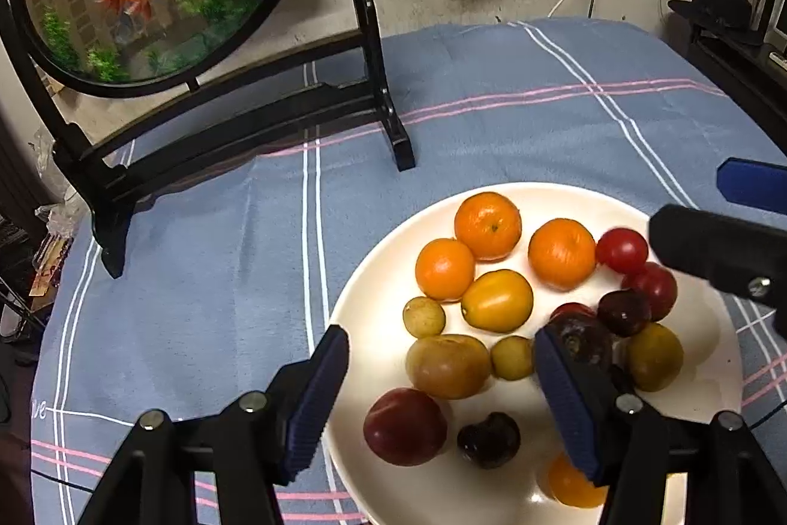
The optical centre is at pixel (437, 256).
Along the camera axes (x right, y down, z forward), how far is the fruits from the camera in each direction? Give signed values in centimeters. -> (3.2, 3.5, 19.8)
